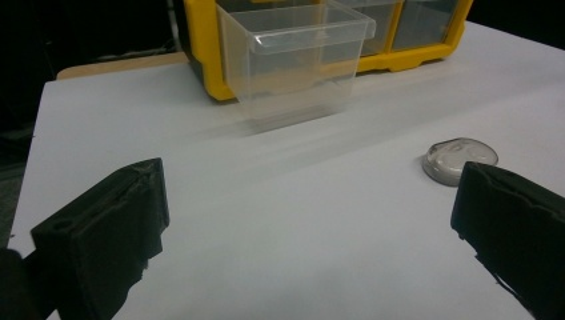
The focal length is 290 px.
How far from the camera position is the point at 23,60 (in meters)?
1.10

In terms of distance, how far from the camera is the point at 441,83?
15.74 inches

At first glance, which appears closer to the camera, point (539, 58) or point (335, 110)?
point (335, 110)

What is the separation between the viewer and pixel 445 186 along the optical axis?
24.9 cm

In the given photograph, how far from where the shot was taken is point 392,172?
10.25 inches

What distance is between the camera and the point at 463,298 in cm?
17.8

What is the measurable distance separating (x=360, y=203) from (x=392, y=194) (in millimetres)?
31

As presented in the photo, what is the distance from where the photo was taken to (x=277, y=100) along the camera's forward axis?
27.2 centimetres

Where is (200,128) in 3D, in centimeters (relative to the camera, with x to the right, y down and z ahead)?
(-8.6, -3.3, 30.3)

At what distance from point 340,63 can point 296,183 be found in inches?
4.86

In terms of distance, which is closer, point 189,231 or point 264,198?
point 189,231

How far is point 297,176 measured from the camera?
0.831ft

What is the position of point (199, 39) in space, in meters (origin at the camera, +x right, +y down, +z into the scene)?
(-0.080, -0.116, 0.276)

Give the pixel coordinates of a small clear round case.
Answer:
(460,159)

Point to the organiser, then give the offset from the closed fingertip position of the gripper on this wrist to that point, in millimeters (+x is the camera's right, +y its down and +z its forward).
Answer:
[205,54], offset (-86, -113, 174)

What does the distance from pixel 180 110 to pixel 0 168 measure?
1.21 metres

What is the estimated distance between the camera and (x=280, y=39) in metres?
0.23

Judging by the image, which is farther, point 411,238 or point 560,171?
point 560,171

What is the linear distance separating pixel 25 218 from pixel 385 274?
0.26 metres
